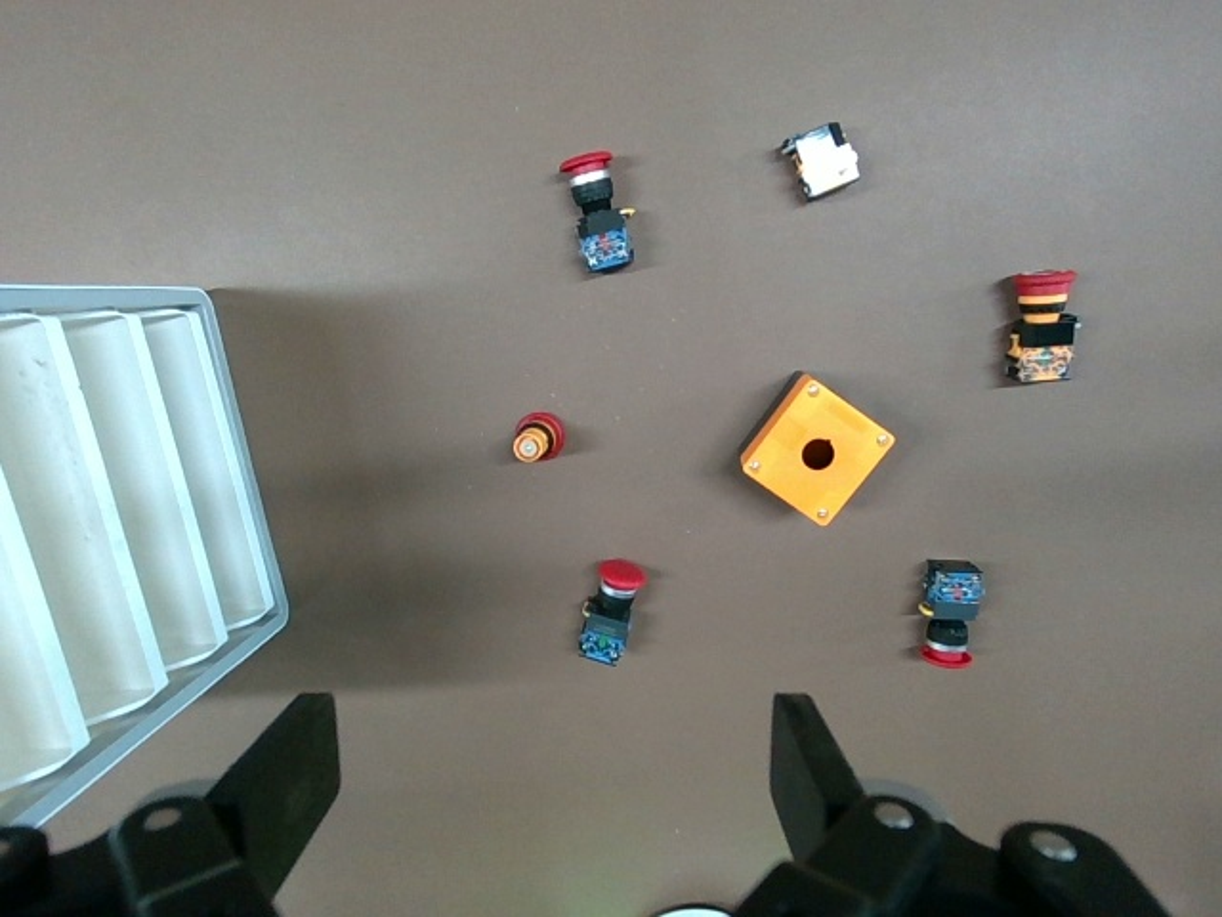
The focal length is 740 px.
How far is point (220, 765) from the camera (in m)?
0.68
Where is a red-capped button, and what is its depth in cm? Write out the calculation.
Position in the image: (621, 574)
Endpoints: (600, 567), (645, 582)
Apparent size = sqrt((645 - 600)^2 + (582 - 567)^2) = 47 px
Physical size: about 3.7 cm
Distance from the camera = focal length * physical size / apparent size = 740 * 3.7 / 47 = 58.3 cm
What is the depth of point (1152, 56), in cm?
48.1
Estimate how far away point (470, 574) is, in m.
0.61
